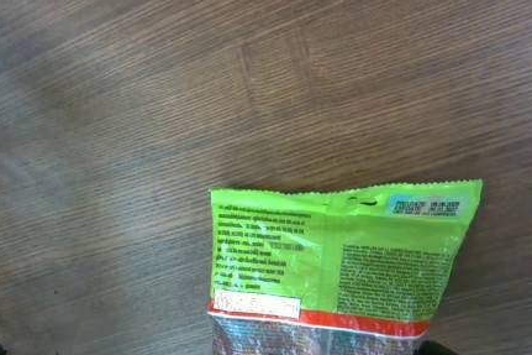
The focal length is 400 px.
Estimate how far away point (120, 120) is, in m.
0.256
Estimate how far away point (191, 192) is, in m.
0.256
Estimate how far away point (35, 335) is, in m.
0.284
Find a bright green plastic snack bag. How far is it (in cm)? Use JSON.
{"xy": [331, 260], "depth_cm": 22.1}
